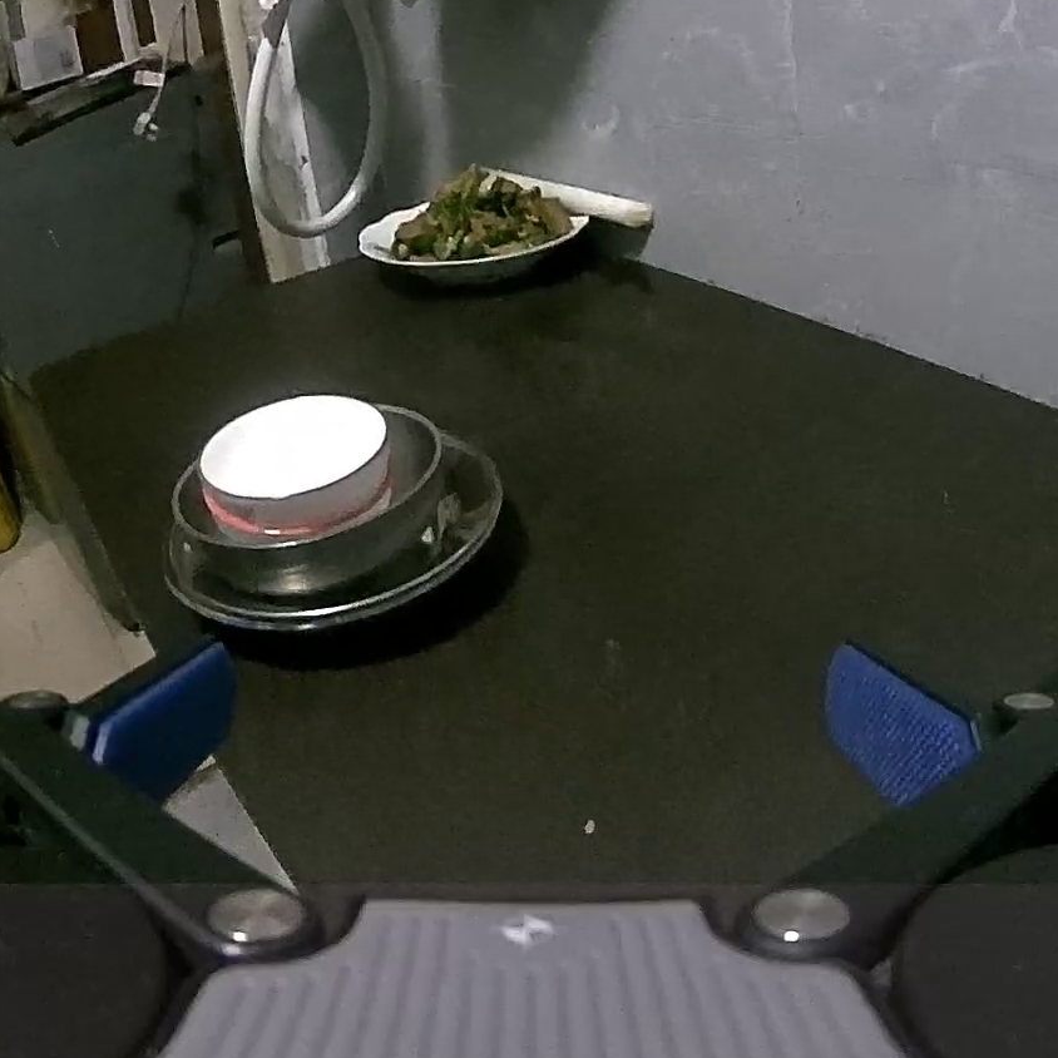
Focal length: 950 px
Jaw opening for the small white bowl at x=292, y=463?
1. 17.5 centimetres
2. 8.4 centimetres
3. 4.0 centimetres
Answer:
2
